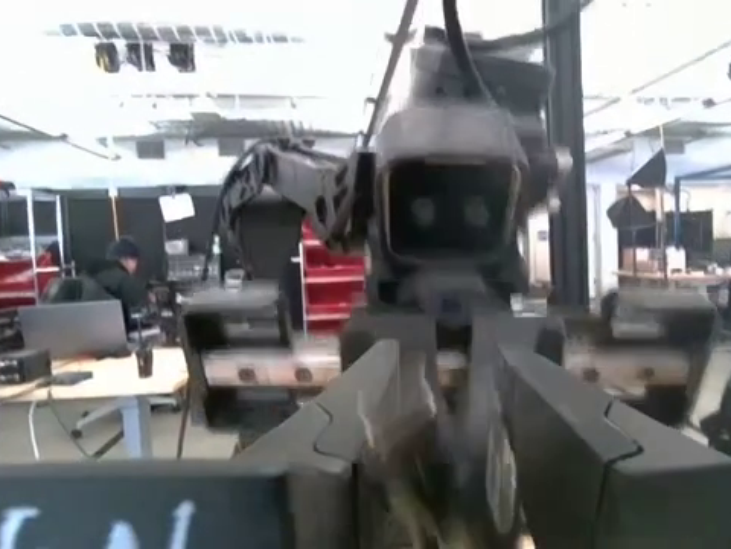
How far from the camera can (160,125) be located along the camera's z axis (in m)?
4.81

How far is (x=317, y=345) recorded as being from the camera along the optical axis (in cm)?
17.8

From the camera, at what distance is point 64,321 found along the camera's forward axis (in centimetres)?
209.4

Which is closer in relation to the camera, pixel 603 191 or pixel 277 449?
pixel 277 449

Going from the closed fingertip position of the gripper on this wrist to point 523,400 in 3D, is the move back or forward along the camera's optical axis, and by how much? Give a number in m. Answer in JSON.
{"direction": "back", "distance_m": 0.024}

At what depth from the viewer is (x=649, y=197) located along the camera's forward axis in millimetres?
4410

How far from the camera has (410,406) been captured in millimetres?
133

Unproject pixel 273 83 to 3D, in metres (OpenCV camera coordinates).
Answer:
(-0.809, -1.703, 4.479)

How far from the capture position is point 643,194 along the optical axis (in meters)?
4.43

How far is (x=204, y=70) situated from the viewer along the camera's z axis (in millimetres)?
4299

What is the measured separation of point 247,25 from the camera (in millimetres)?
3836

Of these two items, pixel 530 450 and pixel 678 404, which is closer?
pixel 530 450

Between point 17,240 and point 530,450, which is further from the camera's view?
point 17,240

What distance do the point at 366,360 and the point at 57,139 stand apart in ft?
17.88

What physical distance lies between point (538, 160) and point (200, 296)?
0.397 ft

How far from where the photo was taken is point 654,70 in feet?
13.57

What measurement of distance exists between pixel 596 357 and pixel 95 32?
182.77 inches

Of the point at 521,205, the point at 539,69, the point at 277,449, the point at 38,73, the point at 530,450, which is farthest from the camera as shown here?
the point at 38,73

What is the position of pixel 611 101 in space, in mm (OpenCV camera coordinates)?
(2269, -1594, 4367)

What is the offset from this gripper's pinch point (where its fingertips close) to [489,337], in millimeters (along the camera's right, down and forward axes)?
(19, -1, 38)

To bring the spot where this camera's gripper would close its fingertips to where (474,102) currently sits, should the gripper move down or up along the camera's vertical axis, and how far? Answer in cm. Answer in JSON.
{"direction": "up", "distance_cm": 9.2}

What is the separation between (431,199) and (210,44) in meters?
4.41

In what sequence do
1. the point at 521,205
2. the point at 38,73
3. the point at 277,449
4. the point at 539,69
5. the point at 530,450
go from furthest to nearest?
the point at 38,73 → the point at 539,69 → the point at 521,205 → the point at 530,450 → the point at 277,449

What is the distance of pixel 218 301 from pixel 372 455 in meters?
0.11

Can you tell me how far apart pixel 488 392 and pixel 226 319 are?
8.7cm

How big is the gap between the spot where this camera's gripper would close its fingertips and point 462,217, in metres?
0.07

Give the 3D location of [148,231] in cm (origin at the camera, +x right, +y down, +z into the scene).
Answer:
(-193.2, -38.8, 457.8)
